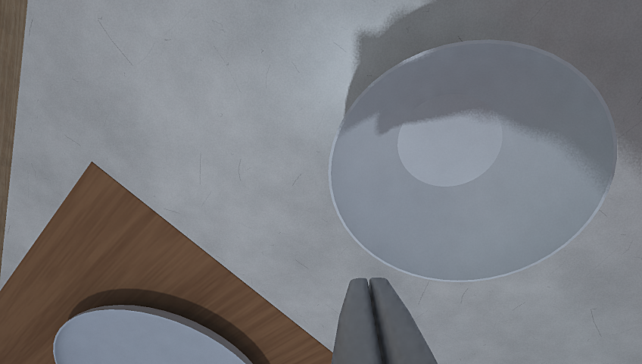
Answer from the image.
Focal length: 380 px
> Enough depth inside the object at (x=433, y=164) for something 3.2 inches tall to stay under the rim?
no
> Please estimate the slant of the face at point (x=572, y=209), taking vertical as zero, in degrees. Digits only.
31
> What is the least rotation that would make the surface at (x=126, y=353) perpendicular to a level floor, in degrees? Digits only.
90
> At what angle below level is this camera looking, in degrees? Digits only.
59
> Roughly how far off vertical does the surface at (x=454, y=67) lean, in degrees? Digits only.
38
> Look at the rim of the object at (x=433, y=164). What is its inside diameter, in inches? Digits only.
4.9
